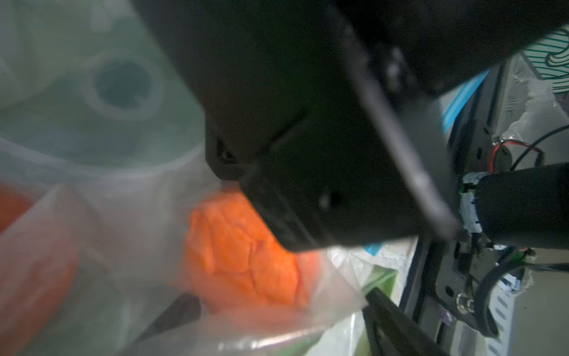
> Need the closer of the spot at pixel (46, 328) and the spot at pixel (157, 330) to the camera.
spot at pixel (157, 330)
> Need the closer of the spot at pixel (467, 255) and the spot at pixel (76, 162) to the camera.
spot at pixel (76, 162)
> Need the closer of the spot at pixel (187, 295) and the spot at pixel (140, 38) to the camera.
spot at pixel (187, 295)
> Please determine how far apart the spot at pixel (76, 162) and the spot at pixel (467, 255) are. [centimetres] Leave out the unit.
28.9
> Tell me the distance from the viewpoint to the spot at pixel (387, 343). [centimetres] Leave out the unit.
7.7
